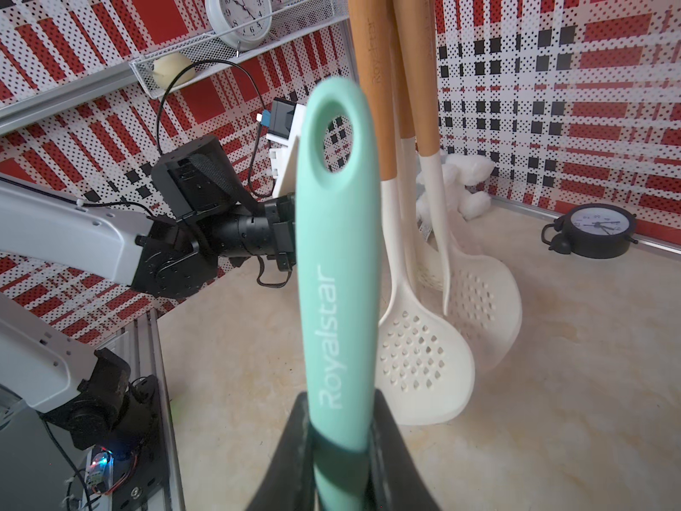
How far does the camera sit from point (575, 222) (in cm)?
47.4

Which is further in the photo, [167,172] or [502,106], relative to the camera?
[502,106]

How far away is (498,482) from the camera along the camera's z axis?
0.990 ft

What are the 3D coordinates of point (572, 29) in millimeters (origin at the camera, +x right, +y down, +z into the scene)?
(341, -310, 418)

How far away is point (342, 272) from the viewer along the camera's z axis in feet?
0.23

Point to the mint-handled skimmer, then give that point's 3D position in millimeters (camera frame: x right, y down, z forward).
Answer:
[338,274], at (0, 4, 70)

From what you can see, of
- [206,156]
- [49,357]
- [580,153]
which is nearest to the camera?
[206,156]

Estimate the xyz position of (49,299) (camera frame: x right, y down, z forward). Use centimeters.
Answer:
(-60.8, 8.6, 59.1)

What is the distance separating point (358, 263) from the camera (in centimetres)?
6.9

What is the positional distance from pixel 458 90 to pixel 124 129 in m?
0.68

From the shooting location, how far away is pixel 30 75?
0.46 metres

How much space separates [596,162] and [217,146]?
60.0 centimetres

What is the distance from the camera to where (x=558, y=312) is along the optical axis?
16.22 inches

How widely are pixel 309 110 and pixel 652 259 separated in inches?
23.31

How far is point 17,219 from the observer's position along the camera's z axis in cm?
24.8

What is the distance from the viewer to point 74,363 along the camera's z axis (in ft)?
1.15

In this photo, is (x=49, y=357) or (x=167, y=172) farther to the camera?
(x=49, y=357)

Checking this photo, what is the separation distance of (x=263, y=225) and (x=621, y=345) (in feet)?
1.49
